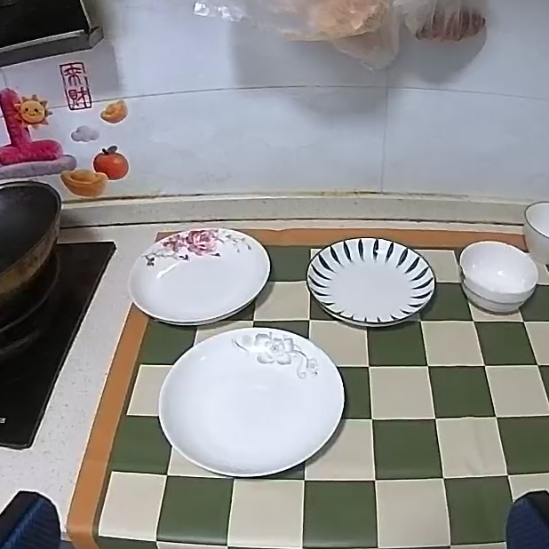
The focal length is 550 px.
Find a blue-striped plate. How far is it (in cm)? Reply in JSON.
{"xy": [371, 281], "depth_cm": 78.3}
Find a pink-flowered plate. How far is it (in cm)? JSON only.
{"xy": [200, 274], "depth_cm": 81.3}
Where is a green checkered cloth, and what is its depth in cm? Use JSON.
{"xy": [500, 443], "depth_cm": 58.3}
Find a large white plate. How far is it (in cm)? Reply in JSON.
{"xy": [251, 401], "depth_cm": 64.8}
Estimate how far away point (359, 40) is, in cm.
62.0
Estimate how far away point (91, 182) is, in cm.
88.9
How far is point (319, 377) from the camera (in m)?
0.647
